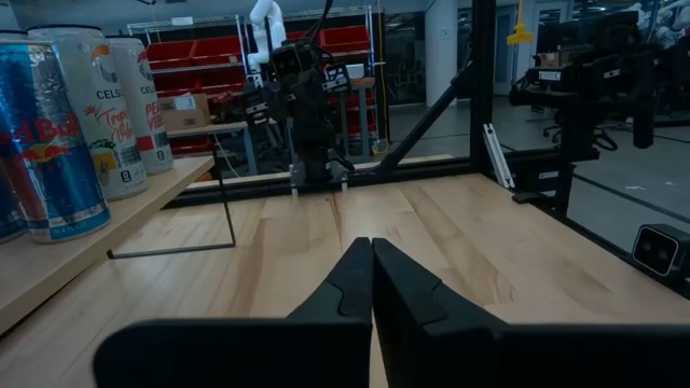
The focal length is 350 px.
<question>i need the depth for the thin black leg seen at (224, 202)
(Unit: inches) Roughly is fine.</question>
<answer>Estimated at 23 inches.</answer>
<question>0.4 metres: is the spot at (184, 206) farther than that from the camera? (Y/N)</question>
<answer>Y</answer>
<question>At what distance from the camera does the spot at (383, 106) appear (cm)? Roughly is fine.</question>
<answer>The depth is 448 centimetres.</answer>
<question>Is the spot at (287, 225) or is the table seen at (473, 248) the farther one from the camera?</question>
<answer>Looks like the spot at (287, 225).</answer>
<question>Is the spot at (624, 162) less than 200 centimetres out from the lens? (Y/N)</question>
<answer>N</answer>
